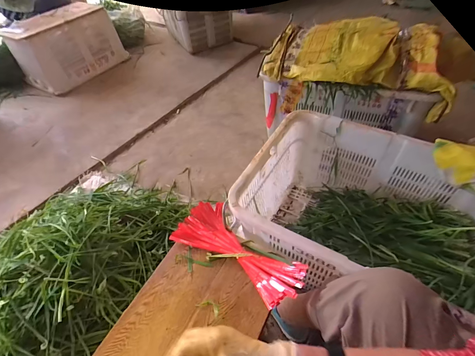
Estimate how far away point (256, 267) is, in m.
0.66
